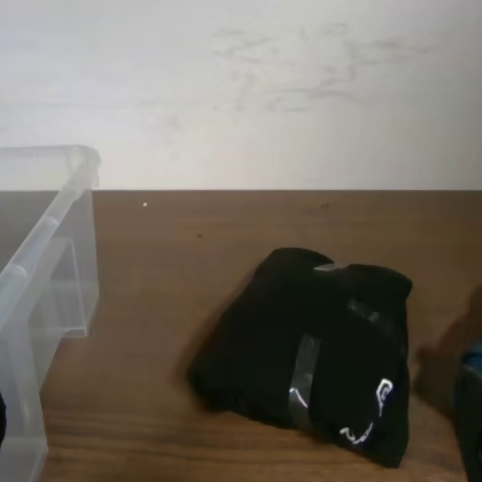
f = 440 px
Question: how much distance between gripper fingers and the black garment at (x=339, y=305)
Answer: roughly 23.3 cm

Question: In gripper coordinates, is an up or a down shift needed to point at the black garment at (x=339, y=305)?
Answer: down

